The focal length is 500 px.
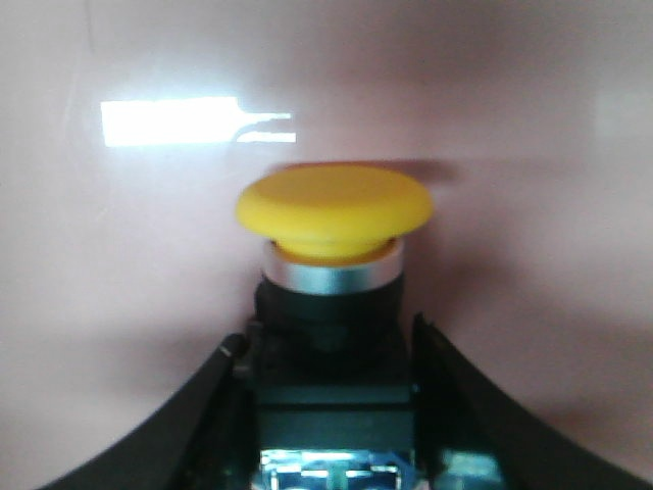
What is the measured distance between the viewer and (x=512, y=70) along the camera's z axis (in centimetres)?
11.3

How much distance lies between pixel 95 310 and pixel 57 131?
0.147 feet

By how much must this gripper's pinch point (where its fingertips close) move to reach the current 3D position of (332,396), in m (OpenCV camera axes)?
(-0.001, 0.000, -0.019)

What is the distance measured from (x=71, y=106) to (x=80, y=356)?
6.3cm

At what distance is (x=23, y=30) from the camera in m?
0.111

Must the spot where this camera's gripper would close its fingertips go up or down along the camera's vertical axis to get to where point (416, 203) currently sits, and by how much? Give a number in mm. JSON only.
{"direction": "up", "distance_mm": 38}

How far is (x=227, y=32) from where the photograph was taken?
0.111m

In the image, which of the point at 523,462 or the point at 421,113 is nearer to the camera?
the point at 523,462

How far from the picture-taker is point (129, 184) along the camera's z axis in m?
0.120

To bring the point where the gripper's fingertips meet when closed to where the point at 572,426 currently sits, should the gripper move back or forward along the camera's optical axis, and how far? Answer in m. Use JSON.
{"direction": "forward", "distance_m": 0.021}

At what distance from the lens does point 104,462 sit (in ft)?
0.221

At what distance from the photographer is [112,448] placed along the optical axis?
71mm

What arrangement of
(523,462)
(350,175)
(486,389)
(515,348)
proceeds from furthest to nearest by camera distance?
(515,348), (350,175), (486,389), (523,462)

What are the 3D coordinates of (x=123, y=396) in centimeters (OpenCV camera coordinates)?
(-5.3, 4.3, 13.4)

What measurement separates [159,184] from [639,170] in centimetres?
11.3

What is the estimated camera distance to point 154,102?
115mm

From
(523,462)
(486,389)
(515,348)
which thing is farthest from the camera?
(515,348)

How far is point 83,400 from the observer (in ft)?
0.442

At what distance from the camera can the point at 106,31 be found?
11.1cm

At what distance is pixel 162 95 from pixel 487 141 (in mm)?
75

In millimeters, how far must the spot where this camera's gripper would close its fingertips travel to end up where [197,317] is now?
39

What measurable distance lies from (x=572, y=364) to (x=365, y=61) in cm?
9.4

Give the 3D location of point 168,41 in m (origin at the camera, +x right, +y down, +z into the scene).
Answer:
(-0.034, -0.042, 0.112)

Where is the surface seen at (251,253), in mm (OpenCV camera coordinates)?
(-18, 5, 124)

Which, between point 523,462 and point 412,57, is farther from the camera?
point 412,57

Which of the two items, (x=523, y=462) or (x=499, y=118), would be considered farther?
(x=499, y=118)

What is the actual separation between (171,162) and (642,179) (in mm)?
111
